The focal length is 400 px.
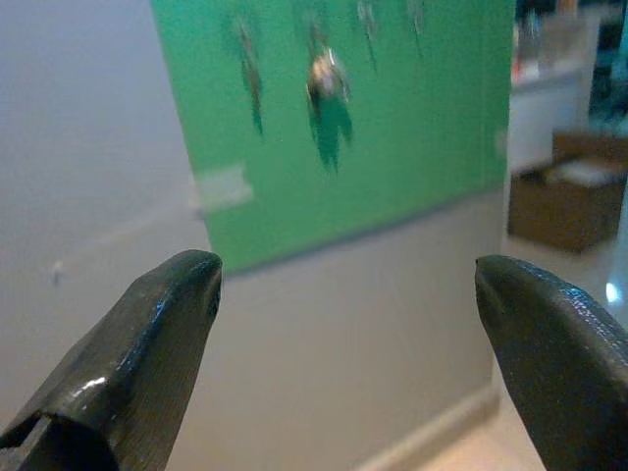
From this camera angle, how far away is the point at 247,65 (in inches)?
19.00

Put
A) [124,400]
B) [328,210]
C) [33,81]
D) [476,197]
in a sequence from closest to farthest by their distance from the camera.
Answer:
[124,400] < [33,81] < [328,210] < [476,197]

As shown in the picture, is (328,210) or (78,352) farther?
(328,210)

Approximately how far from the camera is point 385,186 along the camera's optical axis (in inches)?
25.03

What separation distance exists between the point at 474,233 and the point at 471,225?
0.021m

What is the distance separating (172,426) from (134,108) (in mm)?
442

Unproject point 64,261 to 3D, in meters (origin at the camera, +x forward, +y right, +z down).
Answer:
(0.455, -0.288, 0.029)

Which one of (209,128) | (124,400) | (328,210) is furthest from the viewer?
(328,210)

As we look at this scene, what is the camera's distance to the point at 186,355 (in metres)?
0.081

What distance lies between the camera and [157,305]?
0.231ft

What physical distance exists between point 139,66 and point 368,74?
0.298 meters

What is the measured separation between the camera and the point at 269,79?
19.65 inches

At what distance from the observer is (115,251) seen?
0.477 meters

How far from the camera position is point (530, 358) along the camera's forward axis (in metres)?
0.078

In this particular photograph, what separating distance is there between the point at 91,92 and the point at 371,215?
1.345 ft

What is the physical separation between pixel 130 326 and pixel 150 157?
1.453ft

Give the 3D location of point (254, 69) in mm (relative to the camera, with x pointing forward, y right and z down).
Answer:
(487, -76, -204)

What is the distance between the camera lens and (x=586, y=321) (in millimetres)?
67

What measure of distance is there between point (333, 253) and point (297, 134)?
7.66 inches

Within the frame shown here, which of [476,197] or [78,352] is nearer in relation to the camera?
[78,352]

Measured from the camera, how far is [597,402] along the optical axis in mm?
62

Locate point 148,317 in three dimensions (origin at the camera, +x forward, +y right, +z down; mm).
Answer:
(68, -29, 14)

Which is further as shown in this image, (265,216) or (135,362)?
(265,216)
